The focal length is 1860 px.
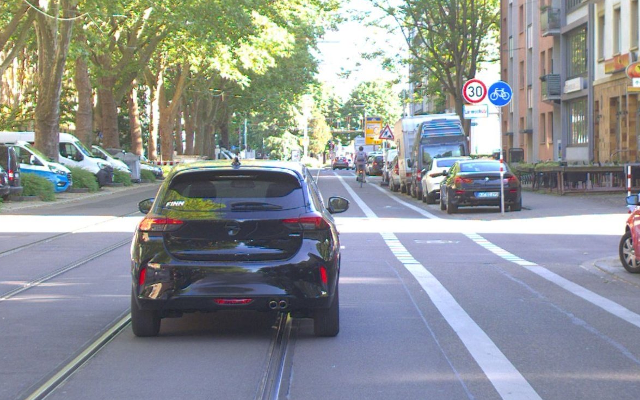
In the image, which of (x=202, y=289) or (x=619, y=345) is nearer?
(x=202, y=289)

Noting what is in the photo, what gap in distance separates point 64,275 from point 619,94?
47583mm

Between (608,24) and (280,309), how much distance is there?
5855cm

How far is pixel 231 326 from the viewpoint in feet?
46.7

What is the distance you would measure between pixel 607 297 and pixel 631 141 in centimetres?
4752

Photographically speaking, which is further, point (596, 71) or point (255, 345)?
point (596, 71)

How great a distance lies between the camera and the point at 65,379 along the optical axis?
12.9 m

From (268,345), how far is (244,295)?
876 mm

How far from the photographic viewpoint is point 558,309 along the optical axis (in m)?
19.2

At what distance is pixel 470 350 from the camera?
14733 millimetres

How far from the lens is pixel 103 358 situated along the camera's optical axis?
1420cm

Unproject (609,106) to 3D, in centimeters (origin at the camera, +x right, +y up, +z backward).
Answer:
(1110, 355, -7146)

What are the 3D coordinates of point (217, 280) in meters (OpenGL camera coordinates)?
(-0.78, -0.61, -14.26)

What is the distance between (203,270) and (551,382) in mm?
3010

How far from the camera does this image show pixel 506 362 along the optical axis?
13997 mm

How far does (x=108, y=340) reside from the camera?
15.8 metres

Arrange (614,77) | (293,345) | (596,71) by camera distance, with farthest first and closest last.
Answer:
1. (596,71)
2. (614,77)
3. (293,345)

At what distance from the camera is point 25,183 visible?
188ft

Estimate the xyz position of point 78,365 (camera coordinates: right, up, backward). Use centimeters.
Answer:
(-178, -121, -1376)

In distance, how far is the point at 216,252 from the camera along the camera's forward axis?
47.1 feet

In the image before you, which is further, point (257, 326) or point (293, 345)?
point (293, 345)

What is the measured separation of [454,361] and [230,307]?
1762 mm

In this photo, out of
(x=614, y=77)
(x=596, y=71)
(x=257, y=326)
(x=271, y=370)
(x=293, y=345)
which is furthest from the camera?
(x=596, y=71)
